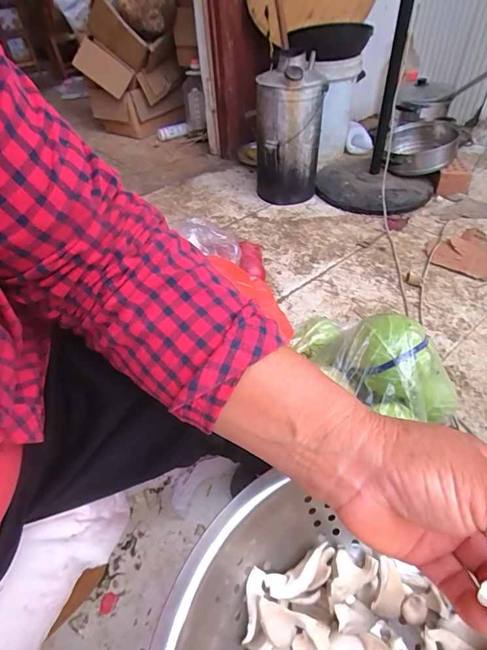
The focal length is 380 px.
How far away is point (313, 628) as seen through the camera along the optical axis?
0.314 m

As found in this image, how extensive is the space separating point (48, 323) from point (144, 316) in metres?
0.124

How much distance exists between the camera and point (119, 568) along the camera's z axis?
1.950 feet

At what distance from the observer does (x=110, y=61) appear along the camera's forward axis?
1.575m

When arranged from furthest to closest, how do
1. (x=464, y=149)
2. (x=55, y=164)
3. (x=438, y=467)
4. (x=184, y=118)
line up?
(x=184, y=118), (x=464, y=149), (x=55, y=164), (x=438, y=467)

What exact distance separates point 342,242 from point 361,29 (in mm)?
582

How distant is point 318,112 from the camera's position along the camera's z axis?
1.125m

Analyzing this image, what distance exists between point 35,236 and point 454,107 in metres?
1.792

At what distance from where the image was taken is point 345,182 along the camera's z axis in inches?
52.91

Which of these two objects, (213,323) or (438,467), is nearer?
(438,467)

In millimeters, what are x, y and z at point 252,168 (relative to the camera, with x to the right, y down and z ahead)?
(34, -595, 1457)

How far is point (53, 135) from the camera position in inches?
8.19

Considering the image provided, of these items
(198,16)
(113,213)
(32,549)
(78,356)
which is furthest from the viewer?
(198,16)

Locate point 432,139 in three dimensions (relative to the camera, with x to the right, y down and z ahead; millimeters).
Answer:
(673, -657, 1363)

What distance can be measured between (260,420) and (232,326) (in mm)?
59

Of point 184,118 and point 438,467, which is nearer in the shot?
point 438,467

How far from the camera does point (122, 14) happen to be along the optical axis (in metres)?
1.364

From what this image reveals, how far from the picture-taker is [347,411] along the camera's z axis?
21.3 cm

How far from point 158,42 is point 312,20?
0.586m

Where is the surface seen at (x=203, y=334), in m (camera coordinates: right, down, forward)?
(-0.025, 0.006, 0.238)

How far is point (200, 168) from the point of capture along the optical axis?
168.0 cm

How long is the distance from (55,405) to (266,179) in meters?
1.139
